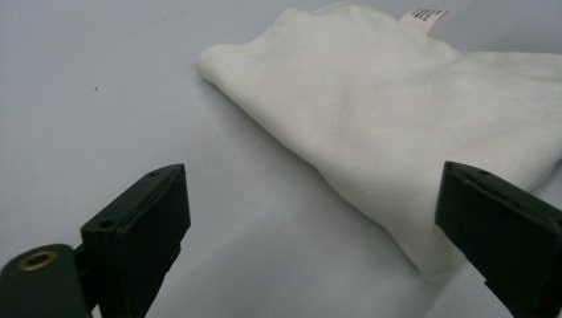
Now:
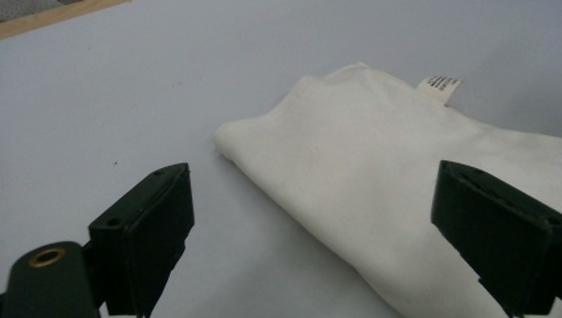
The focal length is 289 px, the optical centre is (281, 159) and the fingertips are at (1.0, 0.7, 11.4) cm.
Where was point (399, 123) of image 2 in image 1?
[380, 49]
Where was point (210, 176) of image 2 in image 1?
[192, 100]
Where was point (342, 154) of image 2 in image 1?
[322, 74]
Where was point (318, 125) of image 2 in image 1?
[300, 49]
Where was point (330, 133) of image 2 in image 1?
[312, 56]
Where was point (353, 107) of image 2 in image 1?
[336, 36]
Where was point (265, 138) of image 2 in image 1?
[247, 59]
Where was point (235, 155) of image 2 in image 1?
[217, 78]
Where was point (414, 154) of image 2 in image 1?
[392, 78]
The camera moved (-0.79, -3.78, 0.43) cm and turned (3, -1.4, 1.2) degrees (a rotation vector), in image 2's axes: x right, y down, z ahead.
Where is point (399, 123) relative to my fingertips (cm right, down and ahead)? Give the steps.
In image 1: (380, 49)
Lens distortion: small
Without the rotation = (380, 49) rotated by (-3, 1.4, -1.2) degrees = (384, 63)
Parallax in y = 63 − 123 = -60 px
Pixels from centre = 63 − 159 = -96 px
Depth = (focal length × move down − pixels from centre × move ahead) ÷ parallax = (289 × (-3.78) − (-96) × 0.43) ÷ (-60) = (-1092.42 − (-41.28)) ÷ (-60) = -1051.14 ÷ (-60) = 17.5 cm
Right of the camera = (x − centre x) × depth ÷ focal length = (399 − 281) × 17.5 ÷ 289 = 7.1 cm
Down from the camera = (y − centre y) × depth ÷ focal length = (123 − 159) × 17.5 ÷ 289 = -2.2 cm
Offset = (right, down, depth) − fingertips = (7.1, -2.2, 17.5) − (1.0, 0.7, 11.4) = (6.1, -2.9, 6.1) cm
Between the fingers? no
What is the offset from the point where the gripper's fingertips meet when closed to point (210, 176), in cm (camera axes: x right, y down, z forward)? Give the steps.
In image 1: (192, 100)
Lens distortion: small
Without the rotation = (192, 100) rotated by (-3, 1.4, -1.2) degrees = (199, 118)
Parallax in y = 118 − 176 = -58 px
Pixels from centre = 118 − 159 = -41 px
Depth = (focal length × move down − pixels from centre × move ahead) ÷ parallax = (289 × (-3.78) − (-41) × 0.43) ÷ (-58) = (-1092.42 − (-17.63)) ÷ (-58) = -1074.79 ÷ (-58) = 18.5 cm
Right of the camera = (x − centre x) × depth ÷ focal length = (210 − 281) × 18.5 ÷ 289 = -4.5 cm
Down from the camera = (y − centre y) × depth ÷ focal length = (176 − 159) × 18.5 ÷ 289 = 1.1 cm
Offset = (right, down, depth) − fingertips = (-4.5, 1.1, 18.5) − (1.0, 0.7, 11.4) = (-5.5, 0.4, 7.1) cm
Between the fingers? no
